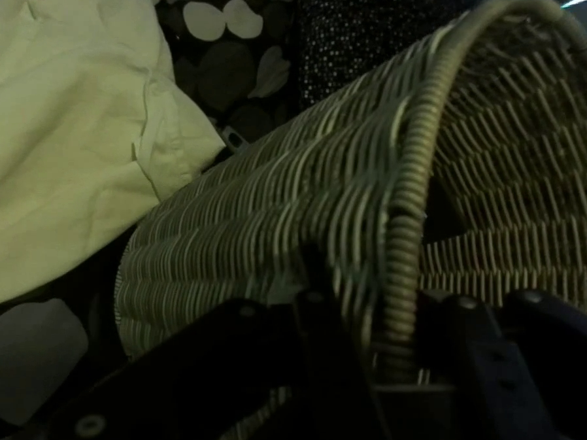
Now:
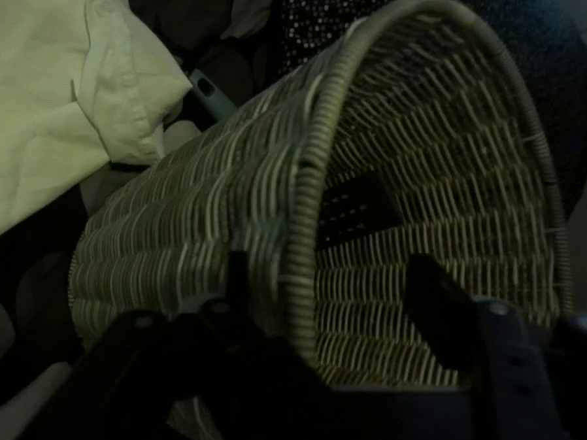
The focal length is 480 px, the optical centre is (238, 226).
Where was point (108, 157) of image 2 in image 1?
[159, 202]
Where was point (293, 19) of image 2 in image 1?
[307, 83]
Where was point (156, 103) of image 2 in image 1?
[197, 160]
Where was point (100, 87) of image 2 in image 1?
[155, 150]
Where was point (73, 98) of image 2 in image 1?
[133, 158]
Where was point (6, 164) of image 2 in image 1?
[84, 210]
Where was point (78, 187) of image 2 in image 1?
[135, 226]
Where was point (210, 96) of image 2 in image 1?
[238, 147]
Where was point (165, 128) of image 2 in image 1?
[202, 173]
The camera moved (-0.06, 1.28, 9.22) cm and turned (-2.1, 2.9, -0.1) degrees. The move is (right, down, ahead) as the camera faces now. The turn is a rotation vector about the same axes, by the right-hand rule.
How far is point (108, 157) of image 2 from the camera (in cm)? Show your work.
Same point in image 1: (159, 202)
Lens distortion: small
Without the rotation = (159, 202) rotated by (2.1, -2.9, 0.1) degrees = (134, 184)
Parallax in y = 184 - 157 = 27 px
Pixels from centre = 184 - 226 = -42 px
Depth = (focal length * move down - pixels from centre * move ahead) / parallax = (480 * 1.28 - (-42) * 9.22) / 27 = (614.4 - (-387.24)) / 27 = 1001.64 / 27 = 37.1 cm
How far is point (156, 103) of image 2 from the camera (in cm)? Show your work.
Same point in image 1: (197, 160)
Lens distortion: small
Without the rotation = (197, 160) rotated by (2.1, -2.9, 0.1) degrees = (172, 141)
Parallax in y = 141 - 103 = 38 px
Pixels from centre = 141 - 226 = -85 px
Depth = (focal length * move down - pixels from centre * move ahead) / parallax = (480 * 1.28 - (-85) * 9.22) / 38 = (614.4 - (-783.7)) / 38 = 1398.1 / 38 = 36.8 cm
